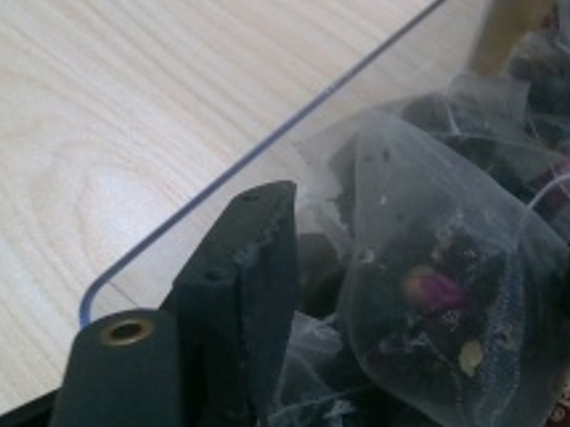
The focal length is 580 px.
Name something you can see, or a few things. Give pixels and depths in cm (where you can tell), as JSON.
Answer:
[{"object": "clear tray", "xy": [218, 184]}, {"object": "pyramid tea bag", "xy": [444, 308], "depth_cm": 9.4}]

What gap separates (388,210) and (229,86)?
0.380ft

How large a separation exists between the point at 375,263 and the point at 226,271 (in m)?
0.039

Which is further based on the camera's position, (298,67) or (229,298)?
(298,67)

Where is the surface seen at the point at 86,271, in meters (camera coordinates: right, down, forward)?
(-0.052, 0.015, 0.167)

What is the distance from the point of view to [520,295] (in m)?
0.086

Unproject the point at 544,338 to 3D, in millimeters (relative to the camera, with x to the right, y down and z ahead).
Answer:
(37, 18, 79)

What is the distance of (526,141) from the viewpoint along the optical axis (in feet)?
0.383

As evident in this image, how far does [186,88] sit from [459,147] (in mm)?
117

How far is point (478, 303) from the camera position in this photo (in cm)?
9.1

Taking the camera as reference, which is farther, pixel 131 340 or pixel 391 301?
pixel 391 301

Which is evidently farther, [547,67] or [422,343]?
[547,67]

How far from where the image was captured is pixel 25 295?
0.163 metres

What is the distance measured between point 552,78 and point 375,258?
0.064 meters

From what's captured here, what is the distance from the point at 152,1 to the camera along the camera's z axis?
0.746 feet

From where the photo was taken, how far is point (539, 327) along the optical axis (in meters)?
0.079

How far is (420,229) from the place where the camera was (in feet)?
0.327

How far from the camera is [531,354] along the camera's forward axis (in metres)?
0.089
